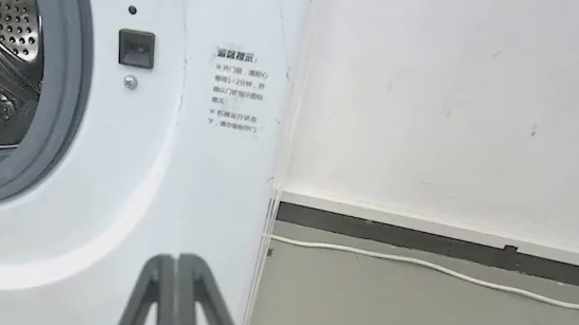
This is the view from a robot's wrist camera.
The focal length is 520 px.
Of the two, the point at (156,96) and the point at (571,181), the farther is the point at (571,181).
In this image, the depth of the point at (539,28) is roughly 80.5 cm.
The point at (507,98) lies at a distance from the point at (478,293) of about 31.2 cm.
